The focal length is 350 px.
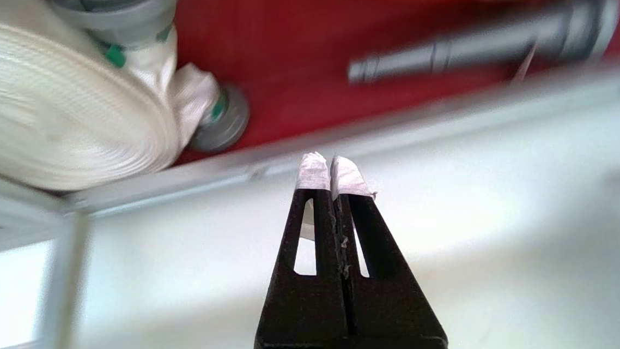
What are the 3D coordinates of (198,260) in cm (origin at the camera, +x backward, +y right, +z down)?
(-41.9, -13.3, 10.3)

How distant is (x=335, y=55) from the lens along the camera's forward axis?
1.718 ft

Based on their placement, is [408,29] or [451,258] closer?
[451,258]

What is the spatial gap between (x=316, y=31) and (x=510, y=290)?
1.247 ft

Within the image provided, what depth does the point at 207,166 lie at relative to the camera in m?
0.448

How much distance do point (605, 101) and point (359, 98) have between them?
282 millimetres

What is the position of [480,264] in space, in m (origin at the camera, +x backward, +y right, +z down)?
(-0.375, 0.179, 0.094)

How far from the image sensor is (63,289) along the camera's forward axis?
1.287 ft

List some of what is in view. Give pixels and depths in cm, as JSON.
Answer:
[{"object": "grey nozzle", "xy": [471, 43], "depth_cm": 44.6}, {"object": "white rolled hose", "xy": [46, 109], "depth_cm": 31.6}]

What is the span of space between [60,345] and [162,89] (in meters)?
0.301

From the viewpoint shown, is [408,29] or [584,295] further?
[408,29]

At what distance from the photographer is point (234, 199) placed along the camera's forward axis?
0.441 m

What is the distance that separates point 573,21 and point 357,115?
10.39 inches

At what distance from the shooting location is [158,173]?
455 millimetres

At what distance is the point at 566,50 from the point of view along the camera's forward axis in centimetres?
42.7

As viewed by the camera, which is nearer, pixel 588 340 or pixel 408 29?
pixel 588 340

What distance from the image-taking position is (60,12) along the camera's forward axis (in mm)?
259

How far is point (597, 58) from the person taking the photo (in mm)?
424
